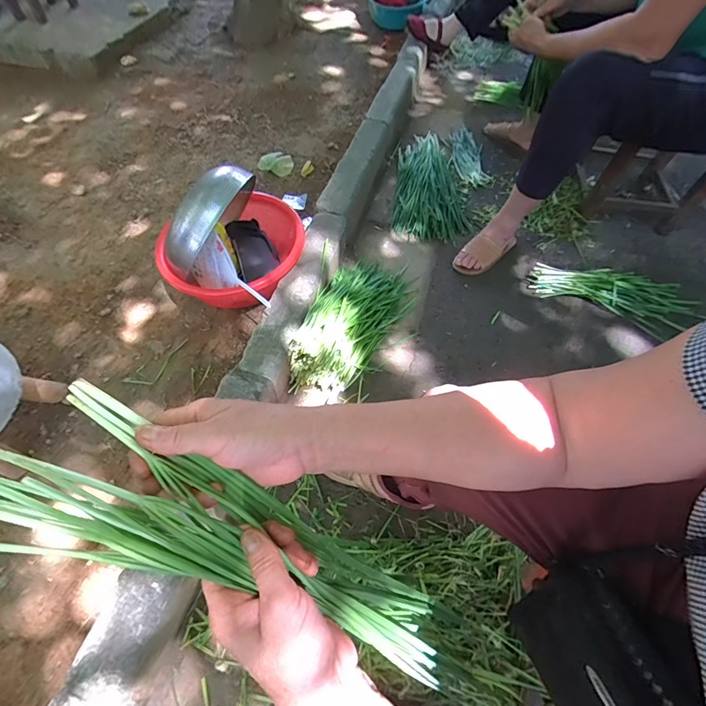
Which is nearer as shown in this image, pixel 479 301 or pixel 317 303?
pixel 317 303

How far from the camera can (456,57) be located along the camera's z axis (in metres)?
1.912

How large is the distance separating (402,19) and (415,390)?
218.0 centimetres

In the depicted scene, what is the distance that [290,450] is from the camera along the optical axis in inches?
10.74

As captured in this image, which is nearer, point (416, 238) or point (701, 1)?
point (701, 1)

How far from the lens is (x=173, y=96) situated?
1.673 metres

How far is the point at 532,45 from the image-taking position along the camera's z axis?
0.968 meters

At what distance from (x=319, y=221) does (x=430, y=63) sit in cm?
142.5

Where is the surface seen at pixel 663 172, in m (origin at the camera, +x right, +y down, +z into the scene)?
(1.007, -0.586, 1.248)

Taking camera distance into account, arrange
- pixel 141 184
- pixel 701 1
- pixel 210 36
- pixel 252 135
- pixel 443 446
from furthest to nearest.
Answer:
pixel 210 36, pixel 252 135, pixel 141 184, pixel 701 1, pixel 443 446

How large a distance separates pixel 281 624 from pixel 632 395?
0.878 ft

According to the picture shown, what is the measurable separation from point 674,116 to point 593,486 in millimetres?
941

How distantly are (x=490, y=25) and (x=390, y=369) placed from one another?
6.924 feet

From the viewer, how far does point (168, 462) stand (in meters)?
0.269

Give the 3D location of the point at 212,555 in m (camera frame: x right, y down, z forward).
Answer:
(-0.093, 0.134, 0.254)

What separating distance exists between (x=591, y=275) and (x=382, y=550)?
0.882 m

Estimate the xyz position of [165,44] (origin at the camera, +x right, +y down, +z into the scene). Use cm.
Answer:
(-94.3, -155.3, 193.8)

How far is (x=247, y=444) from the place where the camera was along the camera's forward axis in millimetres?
259

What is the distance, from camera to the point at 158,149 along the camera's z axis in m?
1.418

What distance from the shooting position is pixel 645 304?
3.335 ft

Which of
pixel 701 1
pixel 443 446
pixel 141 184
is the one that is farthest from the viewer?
pixel 141 184

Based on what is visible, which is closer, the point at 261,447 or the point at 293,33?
the point at 261,447

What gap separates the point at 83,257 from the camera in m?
1.114
